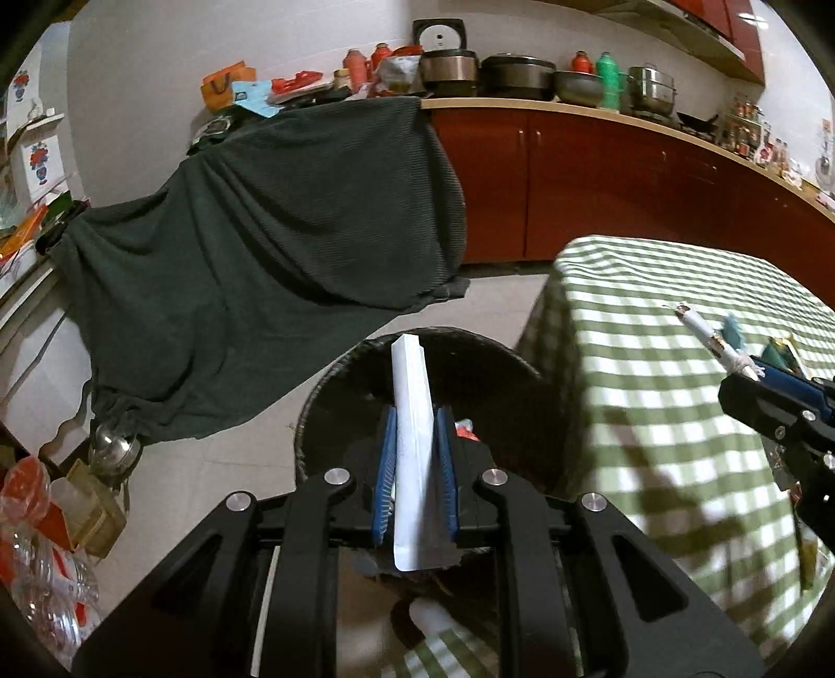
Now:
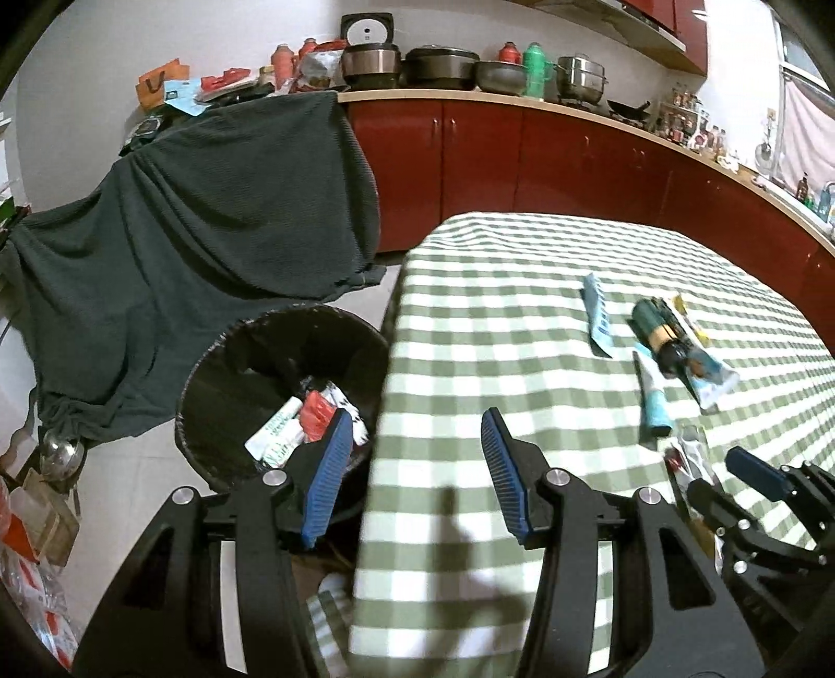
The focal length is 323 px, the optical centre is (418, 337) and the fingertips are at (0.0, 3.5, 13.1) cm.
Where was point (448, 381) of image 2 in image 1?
[645, 430]
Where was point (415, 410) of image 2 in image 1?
[625, 462]
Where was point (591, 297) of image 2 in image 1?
[733, 340]
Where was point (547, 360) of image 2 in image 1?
[715, 405]
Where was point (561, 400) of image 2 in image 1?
[730, 445]
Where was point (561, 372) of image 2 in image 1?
[726, 418]
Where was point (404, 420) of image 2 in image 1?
[619, 474]
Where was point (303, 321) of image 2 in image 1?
[438, 346]
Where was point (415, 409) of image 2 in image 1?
[626, 462]
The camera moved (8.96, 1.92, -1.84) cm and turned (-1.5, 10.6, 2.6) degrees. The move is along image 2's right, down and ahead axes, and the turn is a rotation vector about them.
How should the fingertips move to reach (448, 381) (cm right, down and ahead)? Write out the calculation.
Match in image 1: (645, 430)
Lens distortion: too large to triangulate
Depth ≈ 19.3 cm
Right of the camera = (x − centre x) × depth / focal length = (448 − 418) × 19.3 / 323 = 1.8 cm
Down from the camera = (y − centre y) × depth / focal length = (381 − 337) × 19.3 / 323 = 2.6 cm
From the fingertips = (right, down, depth) − fingertips = (1.8, 2.6, 19.3) − (0.0, 3.5, 13.1) = (1.8, -0.9, 6.2) cm
Would closing now pinch that exact spot? no
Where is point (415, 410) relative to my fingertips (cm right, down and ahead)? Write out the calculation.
Match in image 1: (625, 462)
Lens distortion: too large to triangulate
Depth ≈ 17.6 cm
Right of the camera = (x − centre x) × depth / focal length = (415 − 418) × 17.6 / 323 = -0.2 cm
Down from the camera = (y − centre y) × depth / focal length = (410 − 337) × 17.6 / 323 = 4.0 cm
From the fingertips = (right, down, depth) − fingertips = (-0.2, 4.0, 17.6) − (0.0, 3.5, 13.1) = (-0.2, 0.5, 4.5) cm
Would closing now pinch that exact spot? no
